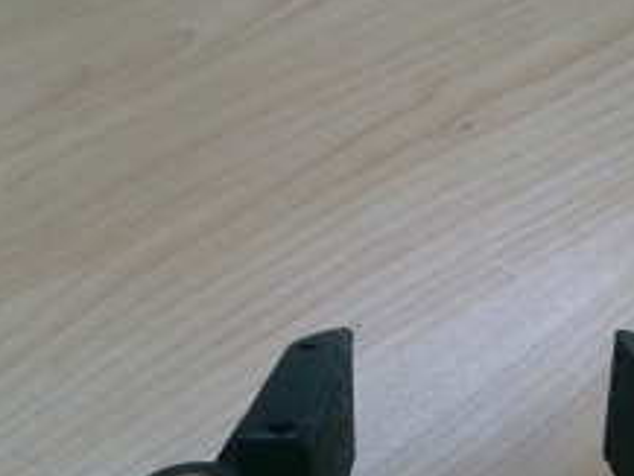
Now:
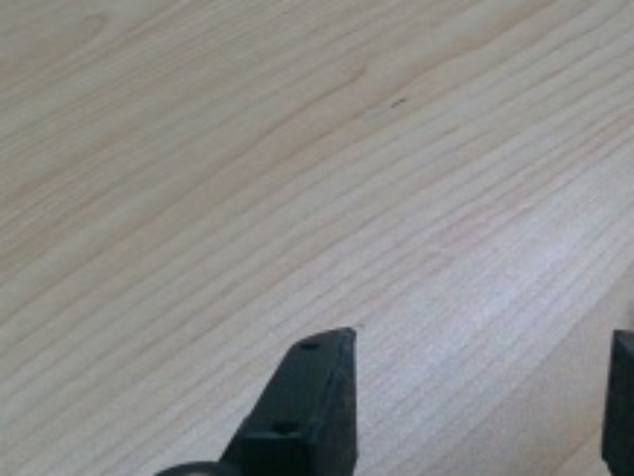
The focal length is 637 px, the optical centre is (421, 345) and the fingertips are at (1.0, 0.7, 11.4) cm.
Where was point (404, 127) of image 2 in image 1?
[471, 150]
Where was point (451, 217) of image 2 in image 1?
[514, 236]
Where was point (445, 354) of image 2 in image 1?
[506, 363]
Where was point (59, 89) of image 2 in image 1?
[148, 95]
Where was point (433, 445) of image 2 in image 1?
[494, 446]
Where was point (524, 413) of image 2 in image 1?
[579, 422]
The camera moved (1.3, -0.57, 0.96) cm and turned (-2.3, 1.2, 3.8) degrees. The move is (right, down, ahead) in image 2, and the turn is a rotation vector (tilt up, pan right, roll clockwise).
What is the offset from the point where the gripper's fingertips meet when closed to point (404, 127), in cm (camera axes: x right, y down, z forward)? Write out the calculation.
Match in image 1: (471, 150)
Lens distortion: small
Corrected for the turn = (471, 150) rotated by (2.3, -1.2, -3.8) degrees = (444, 119)
Shift in x = 444 - 404 = 40 px
Pixels from centre = 444 - 421 = 23 px
Depth = (focal length * move right - pixels from centre * move ahead) / shift = (637 * 1.3 - 23 * 0.96) / 40 = (828.1 - 22.08) / 40 = 806.02 / 40 = 20.2 cm
Right of the camera = (x - centre x) * depth / focal length = (404 - 421) * 20.2 / 637 = -0.5 cm
Down from the camera = (y - centre y) * depth / focal length = (127 - 345) * 20.2 / 637 = -6.9 cm
From the fingertips = (right, down, depth) - fingertips = (-0.5, -6.9, 20.2) - (1.0, 0.7, 11.4) = (-1.5, -7.6, 8.8) cm
If I closed now, would that point be between the fingertips? no
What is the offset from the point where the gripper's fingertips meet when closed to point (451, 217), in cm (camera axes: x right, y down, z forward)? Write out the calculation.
Match in image 1: (514, 236)
Lens distortion: small
Corrected for the turn = (514, 236) rotated by (2.3, -1.2, -3.8) degrees = (493, 204)
Shift in x = 493 - 451 = 42 px
Pixels from centre = 493 - 421 = 72 px
Depth = (focal length * move right - pixels from centre * move ahead) / shift = (637 * 1.3 - 72 * 0.96) / 42 = (828.1 - 69.12) / 42 = 758.98 / 42 = 18.1 cm
Right of the camera = (x - centre x) * depth / focal length = (451 - 421) * 18.1 / 637 = 0.9 cm
Down from the camera = (y - centre y) * depth / focal length = (217 - 345) * 18.1 / 637 = -3.6 cm
From the fingertips = (right, down, depth) - fingertips = (0.9, -3.6, 18.1) - (1.0, 0.7, 11.4) = (-0.1, -4.3, 6.7) cm
If I closed now, would that point be between the fingertips? no
